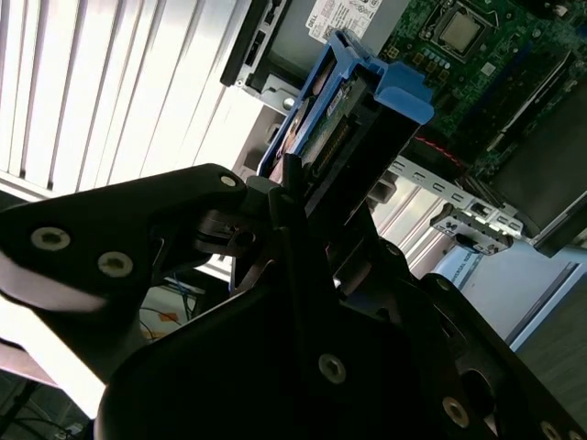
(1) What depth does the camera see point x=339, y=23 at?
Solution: Roughly 27.0 cm.
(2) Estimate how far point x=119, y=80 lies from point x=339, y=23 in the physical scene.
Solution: It's about 31.2 cm.
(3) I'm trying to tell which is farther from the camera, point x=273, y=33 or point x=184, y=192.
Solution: point x=273, y=33
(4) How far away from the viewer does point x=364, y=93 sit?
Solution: Close to 11.8 cm.
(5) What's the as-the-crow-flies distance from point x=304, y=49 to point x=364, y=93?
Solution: My estimate is 18.7 cm.
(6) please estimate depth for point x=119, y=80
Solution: Point x=119, y=80 sits about 45.2 cm away.
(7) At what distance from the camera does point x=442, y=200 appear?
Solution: 52.5 cm, roughly.
